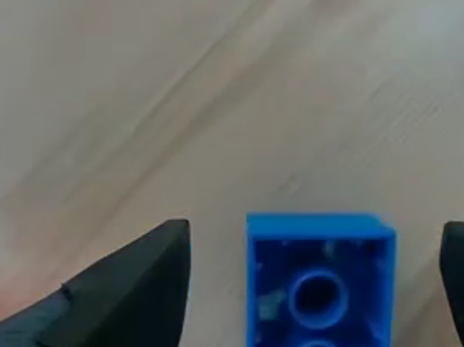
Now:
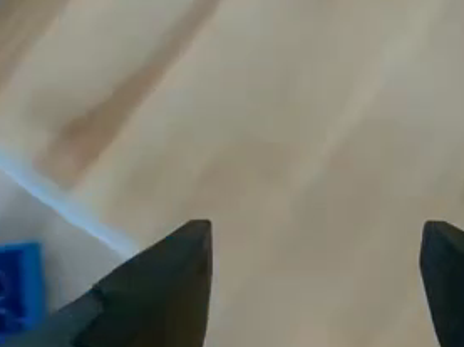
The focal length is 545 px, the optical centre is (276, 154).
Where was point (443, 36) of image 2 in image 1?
out of view
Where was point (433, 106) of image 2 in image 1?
out of view
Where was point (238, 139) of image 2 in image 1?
out of view
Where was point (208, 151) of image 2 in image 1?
out of view
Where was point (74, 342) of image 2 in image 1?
on the gripper
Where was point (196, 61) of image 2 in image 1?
out of view
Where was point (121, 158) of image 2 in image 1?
out of view
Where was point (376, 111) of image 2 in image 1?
out of view
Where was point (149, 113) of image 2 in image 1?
out of view
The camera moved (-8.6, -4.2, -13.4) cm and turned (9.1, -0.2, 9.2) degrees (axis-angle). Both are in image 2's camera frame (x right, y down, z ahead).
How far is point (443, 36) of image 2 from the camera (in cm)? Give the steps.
In image 1: out of view, so can't triangulate
Estimated depth ≈ 27.1 cm
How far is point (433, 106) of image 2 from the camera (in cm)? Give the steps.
In image 1: out of view, so can't triangulate
Estimated depth ≈ 26.8 cm
